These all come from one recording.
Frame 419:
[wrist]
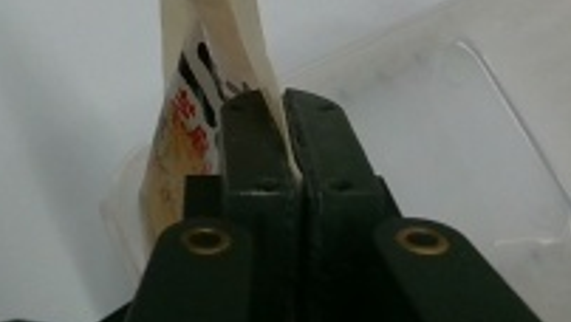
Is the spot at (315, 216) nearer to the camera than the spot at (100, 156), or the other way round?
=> the spot at (315, 216)
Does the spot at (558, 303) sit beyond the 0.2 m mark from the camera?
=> yes
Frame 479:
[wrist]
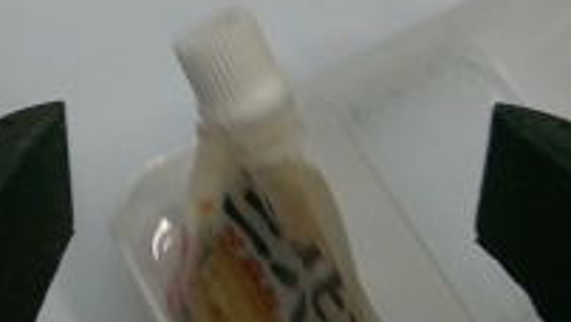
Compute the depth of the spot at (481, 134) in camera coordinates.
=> around 0.318 m
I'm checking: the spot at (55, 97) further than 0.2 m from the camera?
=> yes
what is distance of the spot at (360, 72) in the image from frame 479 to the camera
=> around 0.312 m
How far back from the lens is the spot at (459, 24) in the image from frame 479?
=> around 0.335 m
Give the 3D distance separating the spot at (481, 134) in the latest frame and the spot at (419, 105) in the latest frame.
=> around 0.034 m
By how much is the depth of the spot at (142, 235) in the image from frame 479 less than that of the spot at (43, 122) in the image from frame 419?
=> 0.051 m
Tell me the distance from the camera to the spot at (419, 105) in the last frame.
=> around 0.315 m
